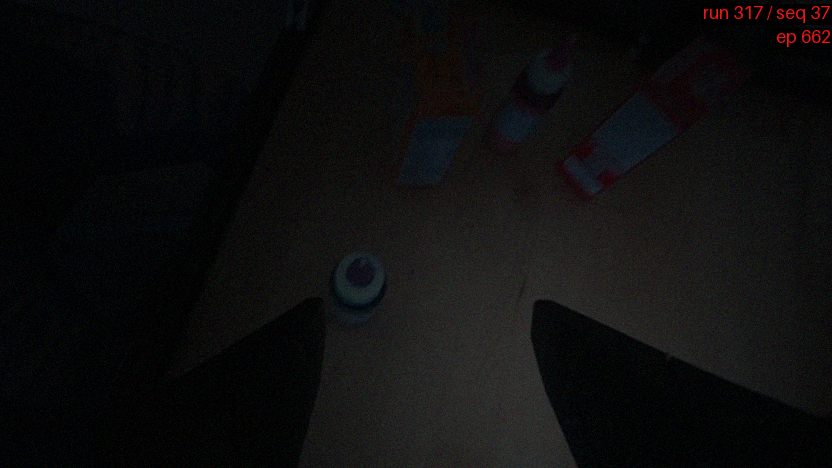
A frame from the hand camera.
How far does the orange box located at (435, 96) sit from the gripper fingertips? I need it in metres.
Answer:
0.181 m
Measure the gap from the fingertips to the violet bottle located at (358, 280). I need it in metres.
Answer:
0.134 m
